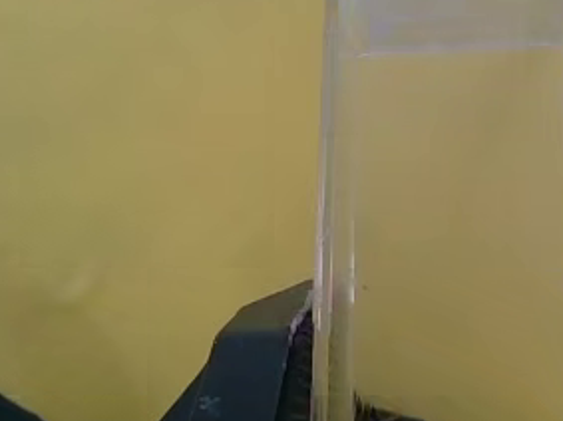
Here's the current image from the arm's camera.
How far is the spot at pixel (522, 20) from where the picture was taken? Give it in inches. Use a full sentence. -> The distance from the camera to the spot at pixel (522, 20) is 4.7 inches.
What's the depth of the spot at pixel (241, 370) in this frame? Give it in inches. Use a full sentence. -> Looking through the camera, the spot at pixel (241, 370) is about 2.9 inches away.
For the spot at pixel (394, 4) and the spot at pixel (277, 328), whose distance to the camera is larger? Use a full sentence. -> Depth comparison of the spot at pixel (394, 4) and the spot at pixel (277, 328): the farther is the spot at pixel (394, 4).
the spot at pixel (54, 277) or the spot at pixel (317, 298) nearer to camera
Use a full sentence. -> Comparing the spot at pixel (54, 277) with the spot at pixel (317, 298), the nearer to the camera is the spot at pixel (317, 298).
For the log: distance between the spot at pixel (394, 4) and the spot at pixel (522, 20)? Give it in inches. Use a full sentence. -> The segment joining the spot at pixel (394, 4) and the spot at pixel (522, 20) has a length of 0.8 inches.
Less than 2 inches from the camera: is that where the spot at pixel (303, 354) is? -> No.
